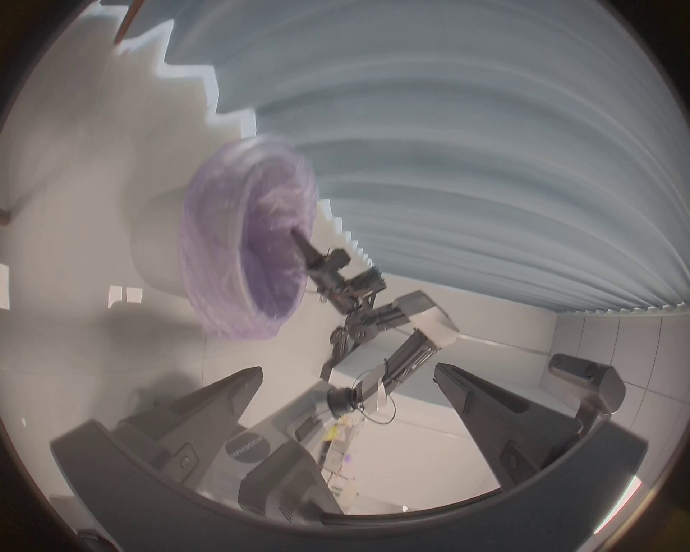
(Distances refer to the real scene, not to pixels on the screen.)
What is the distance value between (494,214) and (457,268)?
0.944 m

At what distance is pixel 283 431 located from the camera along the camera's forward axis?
32.4cm

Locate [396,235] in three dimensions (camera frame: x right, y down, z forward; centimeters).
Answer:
(32.3, -25.8, 112.2)

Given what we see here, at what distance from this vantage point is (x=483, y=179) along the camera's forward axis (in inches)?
16.07

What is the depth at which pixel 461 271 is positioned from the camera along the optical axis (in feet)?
4.654

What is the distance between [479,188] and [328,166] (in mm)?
478

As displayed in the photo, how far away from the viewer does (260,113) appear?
0.394 metres

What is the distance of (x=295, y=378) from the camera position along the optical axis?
112.8 centimetres

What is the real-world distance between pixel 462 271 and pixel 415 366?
4.387 ft

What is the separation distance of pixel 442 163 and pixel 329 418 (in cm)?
78.5

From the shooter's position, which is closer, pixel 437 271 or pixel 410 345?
pixel 410 345

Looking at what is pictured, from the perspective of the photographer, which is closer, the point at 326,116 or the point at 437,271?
the point at 326,116

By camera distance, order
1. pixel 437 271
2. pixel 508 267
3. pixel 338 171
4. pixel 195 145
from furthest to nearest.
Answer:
pixel 437 271, pixel 508 267, pixel 338 171, pixel 195 145

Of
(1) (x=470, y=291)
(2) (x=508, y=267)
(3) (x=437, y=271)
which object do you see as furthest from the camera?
(1) (x=470, y=291)

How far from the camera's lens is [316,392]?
1.589 feet

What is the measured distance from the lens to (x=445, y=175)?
0.451 meters

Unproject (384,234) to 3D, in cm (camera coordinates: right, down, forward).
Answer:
(25.8, -27.2, 118.3)

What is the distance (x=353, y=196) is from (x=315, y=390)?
0.744m

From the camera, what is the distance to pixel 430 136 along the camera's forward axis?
31.5 cm

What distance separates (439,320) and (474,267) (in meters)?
1.161

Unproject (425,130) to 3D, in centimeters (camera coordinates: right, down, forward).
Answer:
(16.7, -30.2, 30.7)

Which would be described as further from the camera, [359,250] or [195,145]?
[359,250]

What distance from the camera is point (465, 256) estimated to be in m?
1.065
